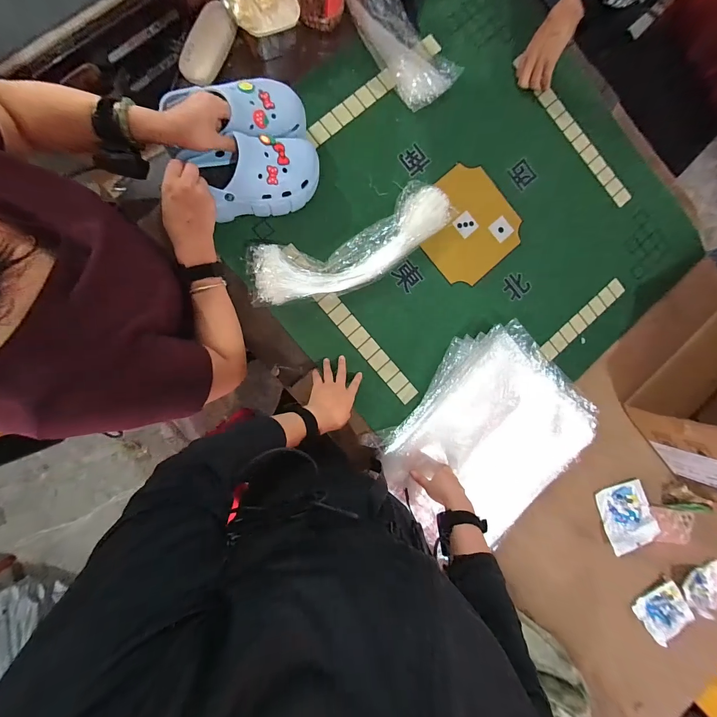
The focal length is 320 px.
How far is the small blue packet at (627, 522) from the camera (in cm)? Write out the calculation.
Edges: (612, 485), (639, 548)
True size ≈ 15.7 cm
Size in the image = √((639 - 612)² + (548 - 485)²) = 69 px
Depth = focal length × true size / size in the image = 320 × 15.7 / 69 = 72.8 cm
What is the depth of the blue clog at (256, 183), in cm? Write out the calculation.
Edges: (179, 160), (313, 144)
True size ≈ 24.0 cm
Size in the image = √((313 - 179)² + (160 - 144)²) = 135 px
Depth = focal length × true size / size in the image = 320 × 24.0 / 135 = 56.9 cm
